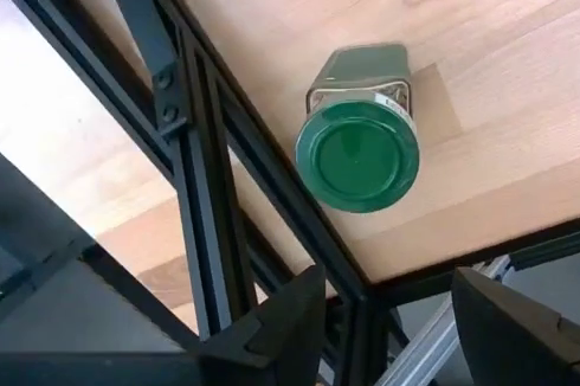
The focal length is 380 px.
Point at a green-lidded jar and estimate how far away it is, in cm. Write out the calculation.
Pixel: (356, 149)
Edges: (297, 137), (415, 123)
Size in the image = √((415 − 297)² + (137 − 123)²) = 119 px
Physical size ≈ 4.1 cm
Depth = focal length × physical size ÷ size in the image = 380 × 4.1 ÷ 119 = 13.1 cm
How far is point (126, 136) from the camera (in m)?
0.27
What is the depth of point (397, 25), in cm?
21.0
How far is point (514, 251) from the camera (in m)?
0.28
